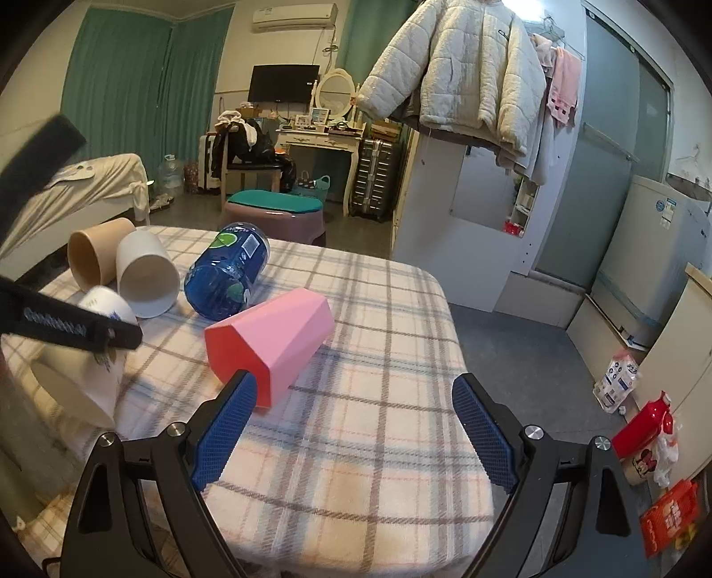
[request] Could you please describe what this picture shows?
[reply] A gripper is held over a table with a plaid cloth, cups, a blue bottle and a pink faceted object, in a lived-in room with a bed, a vanity table, hanging clothes and a wall-mounted screen.
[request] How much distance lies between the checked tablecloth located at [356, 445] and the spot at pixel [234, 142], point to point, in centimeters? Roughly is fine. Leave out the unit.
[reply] 194
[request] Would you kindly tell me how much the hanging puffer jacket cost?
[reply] I'm sorry, but I can't tell the jacket's price from a photo.
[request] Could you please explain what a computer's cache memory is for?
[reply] Cache memory keeps frequently used data close to the processor so it can be reached more quickly.
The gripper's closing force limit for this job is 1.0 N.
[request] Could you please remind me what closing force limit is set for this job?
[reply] The closing force limit is set to 1.0 N.
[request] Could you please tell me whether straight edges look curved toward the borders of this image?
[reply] Yes, the image has a wide-angle, fisheye-like distortion that bends edges near its borders.
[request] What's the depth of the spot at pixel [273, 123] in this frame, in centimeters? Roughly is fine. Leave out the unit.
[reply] 228
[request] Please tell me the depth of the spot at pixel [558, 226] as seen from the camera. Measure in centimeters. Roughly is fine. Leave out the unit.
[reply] 111
